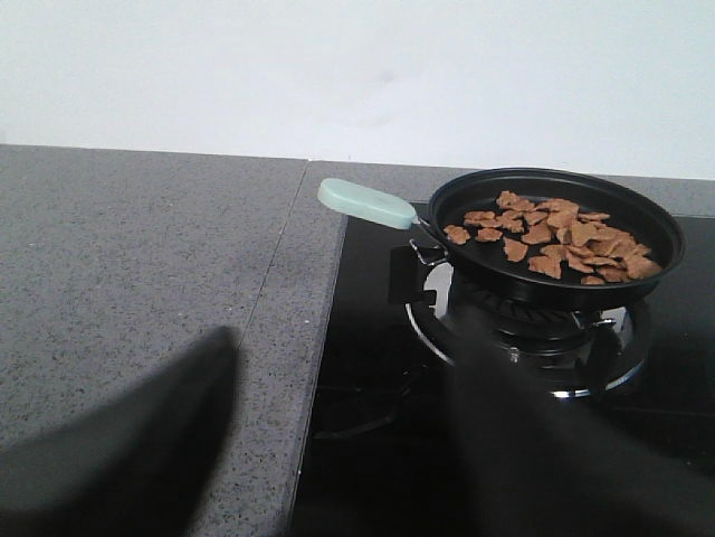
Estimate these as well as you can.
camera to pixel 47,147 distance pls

Approx. 68.8 centimeters

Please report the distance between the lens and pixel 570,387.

Approx. 35.0 centimeters

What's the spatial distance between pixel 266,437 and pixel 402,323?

Approx. 13.6 centimeters

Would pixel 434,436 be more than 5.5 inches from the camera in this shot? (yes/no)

Yes

